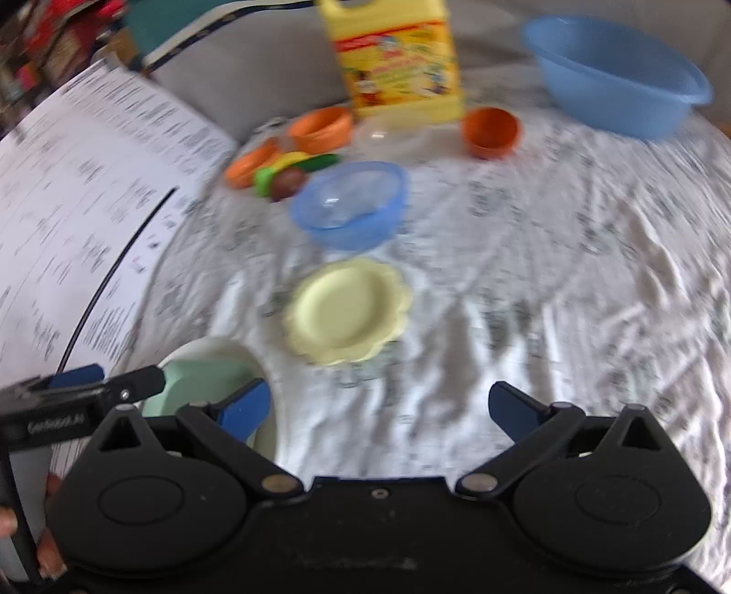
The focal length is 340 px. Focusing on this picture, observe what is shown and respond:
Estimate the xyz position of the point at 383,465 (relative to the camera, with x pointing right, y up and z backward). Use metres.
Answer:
(0.003, -0.100, -0.192)

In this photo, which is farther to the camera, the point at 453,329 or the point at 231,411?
the point at 453,329

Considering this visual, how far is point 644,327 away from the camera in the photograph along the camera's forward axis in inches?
7.34

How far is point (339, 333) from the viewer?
0.840ft

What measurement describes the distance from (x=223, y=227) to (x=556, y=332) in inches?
15.96

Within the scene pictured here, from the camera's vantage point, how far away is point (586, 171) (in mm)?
289

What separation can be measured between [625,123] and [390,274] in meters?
0.343

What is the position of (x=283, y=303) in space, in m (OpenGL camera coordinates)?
(-0.085, -0.001, -0.296)

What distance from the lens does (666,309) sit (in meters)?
0.186

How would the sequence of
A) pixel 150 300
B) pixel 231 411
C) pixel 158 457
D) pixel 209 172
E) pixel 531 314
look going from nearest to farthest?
pixel 158 457, pixel 231 411, pixel 531 314, pixel 150 300, pixel 209 172

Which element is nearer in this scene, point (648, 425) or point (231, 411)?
point (648, 425)

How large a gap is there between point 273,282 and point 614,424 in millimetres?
299

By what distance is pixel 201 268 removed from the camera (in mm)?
377

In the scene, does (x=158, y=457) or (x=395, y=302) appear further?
(x=395, y=302)

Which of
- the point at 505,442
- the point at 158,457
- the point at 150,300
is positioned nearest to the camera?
the point at 158,457

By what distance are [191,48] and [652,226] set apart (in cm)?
82.6

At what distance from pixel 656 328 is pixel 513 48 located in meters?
0.482

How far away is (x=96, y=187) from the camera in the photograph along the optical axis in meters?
0.403

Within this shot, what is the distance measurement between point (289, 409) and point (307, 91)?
0.571 m

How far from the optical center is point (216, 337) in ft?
0.884

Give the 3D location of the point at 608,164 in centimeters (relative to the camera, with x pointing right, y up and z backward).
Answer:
(25.1, 15.0, -28.6)

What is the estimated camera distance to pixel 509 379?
200 mm

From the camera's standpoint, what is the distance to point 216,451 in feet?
0.209
